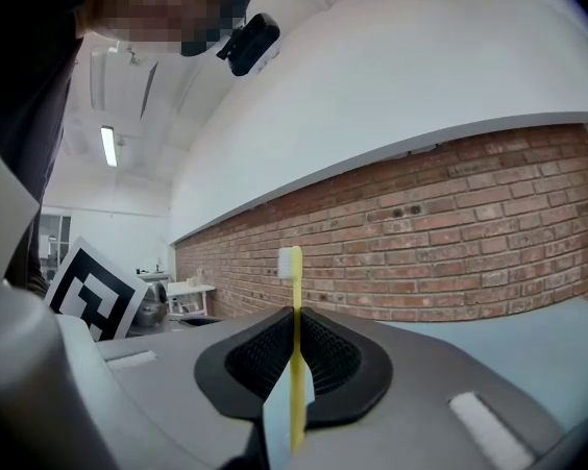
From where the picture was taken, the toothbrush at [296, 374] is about 4.0 inches away.
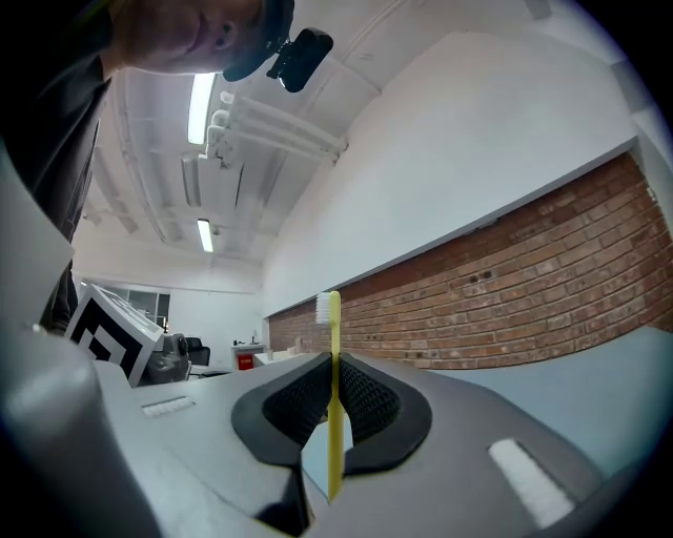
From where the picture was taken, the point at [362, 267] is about 42.9 inches away.
